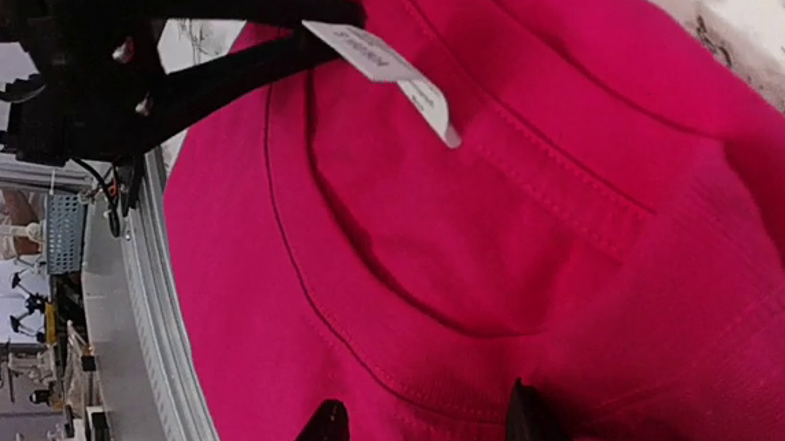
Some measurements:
The separation between the fingertips and the label near (365, 51) measures 84 millimeters.
The horizontal and vertical correction to target the red cloth near (630, 243) is 37 millimeters right and 43 millimeters up.
